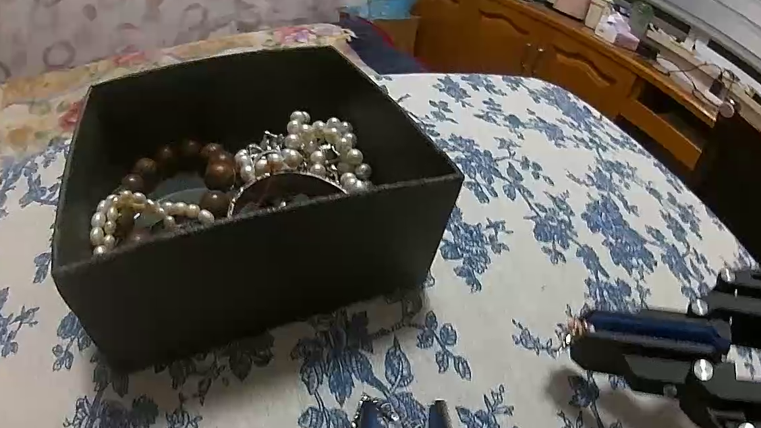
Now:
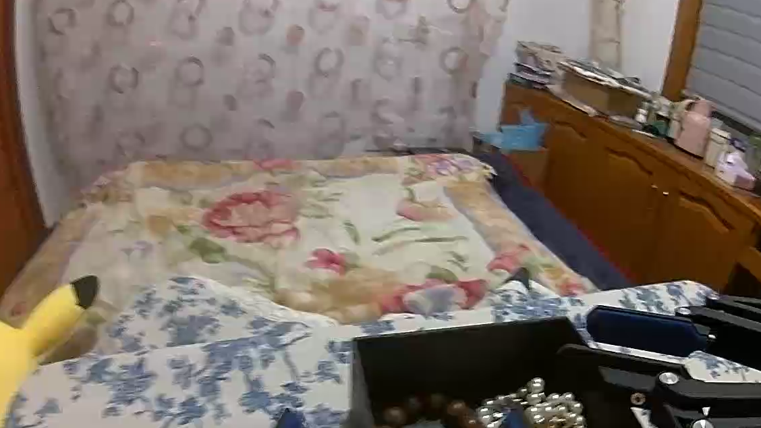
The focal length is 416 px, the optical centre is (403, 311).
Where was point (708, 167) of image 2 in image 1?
[588, 28]
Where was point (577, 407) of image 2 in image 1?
[343, 127]
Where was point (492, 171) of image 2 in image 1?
[353, 34]
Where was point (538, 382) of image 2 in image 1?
[300, 114]
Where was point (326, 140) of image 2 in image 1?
[188, 32]
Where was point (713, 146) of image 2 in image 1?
[594, 9]
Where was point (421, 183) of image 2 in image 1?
hidden
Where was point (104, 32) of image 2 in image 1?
out of view
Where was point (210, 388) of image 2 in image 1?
out of view
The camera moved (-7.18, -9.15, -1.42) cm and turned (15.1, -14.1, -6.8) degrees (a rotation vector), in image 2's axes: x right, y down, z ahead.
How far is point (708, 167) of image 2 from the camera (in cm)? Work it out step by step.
Same point in image 1: (588, 28)
Lens distortion: too large to triangulate
Estimated depth ≈ 120.9 cm
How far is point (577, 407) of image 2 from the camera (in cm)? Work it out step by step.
Same point in image 1: (343, 127)
Lens distortion: too large to triangulate
Estimated depth ≈ 21.6 cm
